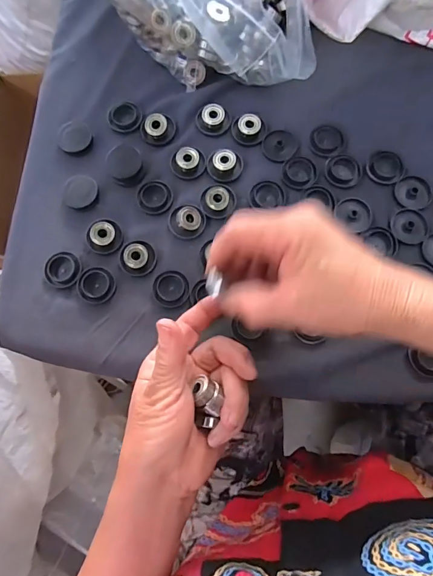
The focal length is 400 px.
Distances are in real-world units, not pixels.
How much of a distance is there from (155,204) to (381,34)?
0.291 metres

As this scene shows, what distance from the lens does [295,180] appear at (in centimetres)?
37.0

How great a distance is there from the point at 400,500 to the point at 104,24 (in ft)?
1.718

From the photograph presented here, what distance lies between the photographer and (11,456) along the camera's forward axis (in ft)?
1.423

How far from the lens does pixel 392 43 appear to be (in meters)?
0.406

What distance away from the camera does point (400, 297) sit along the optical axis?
8.89 inches

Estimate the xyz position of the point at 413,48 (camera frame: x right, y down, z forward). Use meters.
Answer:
(0.200, -0.245, 0.406)

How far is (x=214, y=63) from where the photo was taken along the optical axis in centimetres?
37.8

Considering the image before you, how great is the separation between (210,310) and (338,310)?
0.347 feet

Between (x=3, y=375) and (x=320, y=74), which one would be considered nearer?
(x=320, y=74)

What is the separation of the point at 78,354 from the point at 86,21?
0.354 meters

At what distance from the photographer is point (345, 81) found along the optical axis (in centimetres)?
39.5

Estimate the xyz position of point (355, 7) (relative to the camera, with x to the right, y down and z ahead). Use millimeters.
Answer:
(128, -259, 368)

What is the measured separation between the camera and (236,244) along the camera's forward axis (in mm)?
246

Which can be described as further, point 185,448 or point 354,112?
point 354,112

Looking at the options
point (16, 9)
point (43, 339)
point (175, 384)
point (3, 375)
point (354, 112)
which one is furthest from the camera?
point (16, 9)

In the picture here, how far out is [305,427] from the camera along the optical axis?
792 millimetres

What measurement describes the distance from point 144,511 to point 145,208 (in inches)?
9.79

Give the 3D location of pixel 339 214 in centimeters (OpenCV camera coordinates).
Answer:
(11.2, -6.7, 36.3)

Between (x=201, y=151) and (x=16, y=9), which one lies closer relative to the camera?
(x=201, y=151)

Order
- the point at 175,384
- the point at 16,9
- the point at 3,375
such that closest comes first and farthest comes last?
the point at 175,384
the point at 3,375
the point at 16,9

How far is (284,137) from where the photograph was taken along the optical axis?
0.385 m

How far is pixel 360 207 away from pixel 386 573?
10.85 inches
